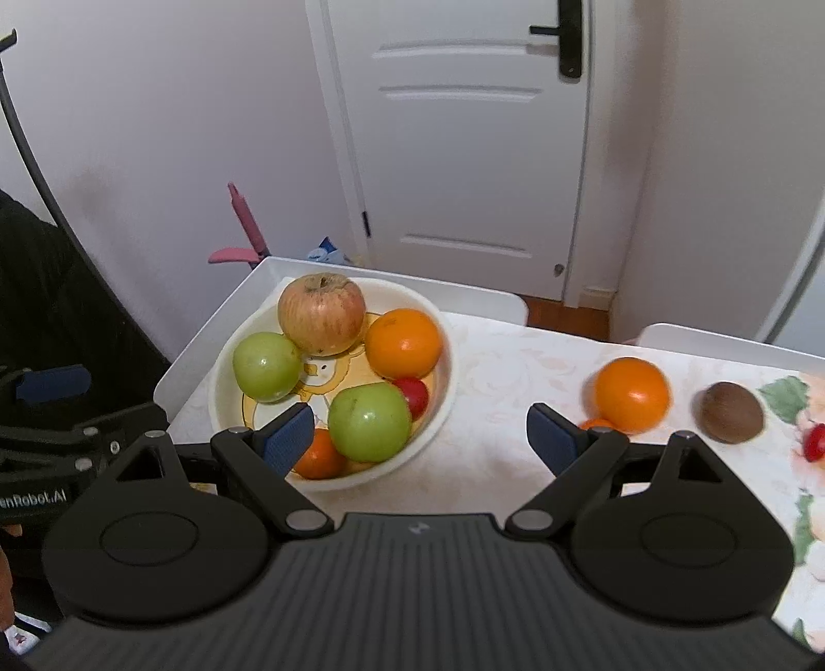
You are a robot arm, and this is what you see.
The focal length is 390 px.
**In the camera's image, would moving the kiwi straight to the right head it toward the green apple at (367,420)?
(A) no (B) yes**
A

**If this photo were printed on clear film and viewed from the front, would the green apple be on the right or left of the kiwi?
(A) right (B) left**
B

